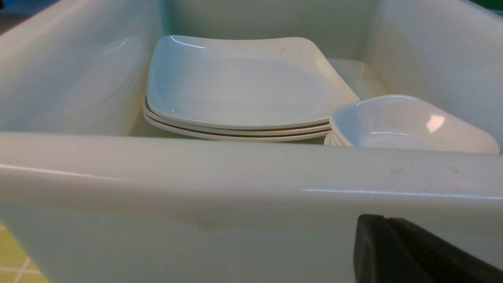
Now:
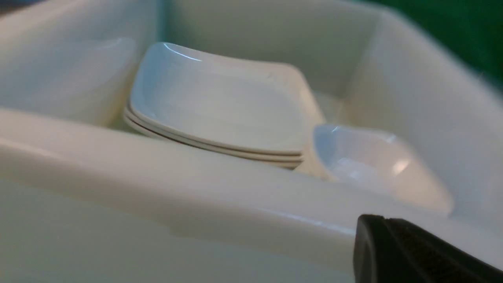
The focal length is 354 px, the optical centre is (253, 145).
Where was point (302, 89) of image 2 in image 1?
[319, 59]
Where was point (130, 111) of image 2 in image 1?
[149, 109]
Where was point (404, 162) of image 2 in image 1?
[440, 118]
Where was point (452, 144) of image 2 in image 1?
[489, 88]
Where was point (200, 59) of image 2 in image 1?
[209, 46]
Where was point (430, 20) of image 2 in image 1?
out of view
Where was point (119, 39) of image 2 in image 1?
[125, 39]
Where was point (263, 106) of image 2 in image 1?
[280, 83]
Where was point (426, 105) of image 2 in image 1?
[455, 51]
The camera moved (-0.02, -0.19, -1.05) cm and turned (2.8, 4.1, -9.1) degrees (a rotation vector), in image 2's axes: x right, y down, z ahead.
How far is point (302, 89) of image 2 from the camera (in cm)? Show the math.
Match in image 1: (319, 59)
Lens distortion: small
Without the rotation = (319, 59) rotated by (-2.8, -4.1, 9.1) degrees = (304, 87)
Parallax in x = 304 - 302 = 2 px, too small to triangulate
Depth ~ 50.5 cm
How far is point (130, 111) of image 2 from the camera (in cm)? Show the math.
Match in image 1: (149, 109)
Lens distortion: small
Without the rotation = (149, 109) rotated by (-2.8, -4.1, 9.1) degrees = (127, 107)
Parallax in y = 107 - 111 = -4 px, too small to triangulate
Depth ~ 34.7 cm
